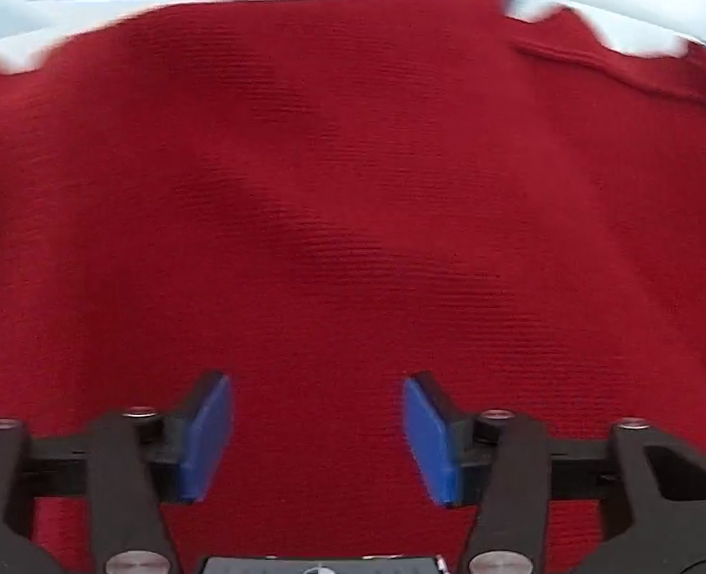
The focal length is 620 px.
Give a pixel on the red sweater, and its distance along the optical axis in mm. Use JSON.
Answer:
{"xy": [357, 204], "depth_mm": 213}

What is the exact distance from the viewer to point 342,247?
0.204 m

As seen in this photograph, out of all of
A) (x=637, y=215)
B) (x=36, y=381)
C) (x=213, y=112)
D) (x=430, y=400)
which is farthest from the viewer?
(x=637, y=215)

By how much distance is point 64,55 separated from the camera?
19.5 centimetres

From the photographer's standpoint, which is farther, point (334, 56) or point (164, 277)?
point (334, 56)

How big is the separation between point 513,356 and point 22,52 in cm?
25.8

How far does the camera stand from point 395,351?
0.630 feet

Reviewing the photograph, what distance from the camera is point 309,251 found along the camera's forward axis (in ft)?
0.661

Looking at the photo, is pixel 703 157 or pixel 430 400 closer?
pixel 430 400

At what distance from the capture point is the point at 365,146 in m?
0.227

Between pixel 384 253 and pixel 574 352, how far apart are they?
0.239ft

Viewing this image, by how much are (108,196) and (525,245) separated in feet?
0.470

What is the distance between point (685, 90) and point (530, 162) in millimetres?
161

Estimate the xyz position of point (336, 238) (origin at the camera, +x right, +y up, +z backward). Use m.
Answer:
(-0.005, 0.016, -0.205)

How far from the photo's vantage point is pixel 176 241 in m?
0.191

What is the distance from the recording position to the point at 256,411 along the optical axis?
175 millimetres

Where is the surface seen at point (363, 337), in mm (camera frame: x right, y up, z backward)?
(3, -16, -193)

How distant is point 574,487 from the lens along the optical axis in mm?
95
